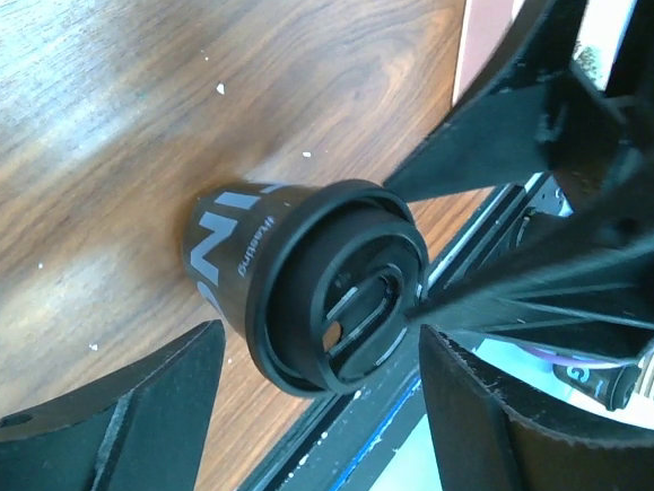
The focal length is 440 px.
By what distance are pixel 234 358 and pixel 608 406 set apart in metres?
0.64

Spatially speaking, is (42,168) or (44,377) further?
(44,377)

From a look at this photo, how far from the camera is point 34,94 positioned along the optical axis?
17.0cm

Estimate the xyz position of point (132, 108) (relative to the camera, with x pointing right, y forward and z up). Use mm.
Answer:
(-84, 194, 59)

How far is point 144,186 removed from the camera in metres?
0.20

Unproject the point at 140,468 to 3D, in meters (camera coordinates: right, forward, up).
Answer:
(-0.036, 0.085, -0.043)

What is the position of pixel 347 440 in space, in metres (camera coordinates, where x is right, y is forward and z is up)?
(0.017, 0.369, -0.166)

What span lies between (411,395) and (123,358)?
0.920 feet

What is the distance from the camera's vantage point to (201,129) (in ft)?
0.71

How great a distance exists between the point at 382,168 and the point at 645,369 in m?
0.64

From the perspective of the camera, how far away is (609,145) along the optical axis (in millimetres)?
150

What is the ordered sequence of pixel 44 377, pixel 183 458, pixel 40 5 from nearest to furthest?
1. pixel 183 458
2. pixel 40 5
3. pixel 44 377

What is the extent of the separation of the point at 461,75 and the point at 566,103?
18.2 centimetres

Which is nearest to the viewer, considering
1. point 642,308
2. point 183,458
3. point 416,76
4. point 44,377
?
point 183,458

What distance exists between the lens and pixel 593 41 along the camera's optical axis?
14.83 inches

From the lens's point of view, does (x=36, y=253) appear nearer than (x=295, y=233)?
No

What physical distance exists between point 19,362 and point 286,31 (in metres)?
0.20

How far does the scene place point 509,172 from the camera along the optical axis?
198 millimetres

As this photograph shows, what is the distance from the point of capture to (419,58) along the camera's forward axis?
12.16 inches

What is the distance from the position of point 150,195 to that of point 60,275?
5.1 centimetres

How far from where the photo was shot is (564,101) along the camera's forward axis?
0.564ft

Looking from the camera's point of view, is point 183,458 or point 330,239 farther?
point 330,239

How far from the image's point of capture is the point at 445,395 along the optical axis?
0.11 metres
